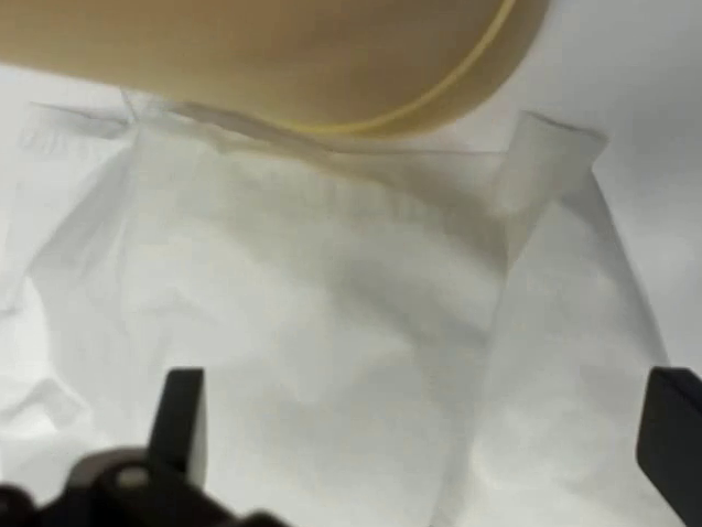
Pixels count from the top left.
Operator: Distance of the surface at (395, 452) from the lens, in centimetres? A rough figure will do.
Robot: About 23 cm.
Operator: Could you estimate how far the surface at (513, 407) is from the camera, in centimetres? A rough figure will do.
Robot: About 23 cm.
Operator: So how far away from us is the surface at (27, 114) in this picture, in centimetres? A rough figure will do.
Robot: About 29 cm.
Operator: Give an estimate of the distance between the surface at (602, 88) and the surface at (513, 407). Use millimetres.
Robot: About 91 mm.
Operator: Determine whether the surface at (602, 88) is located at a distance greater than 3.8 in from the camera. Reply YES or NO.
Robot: YES.
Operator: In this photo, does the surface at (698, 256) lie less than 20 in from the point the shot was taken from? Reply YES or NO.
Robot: YES.
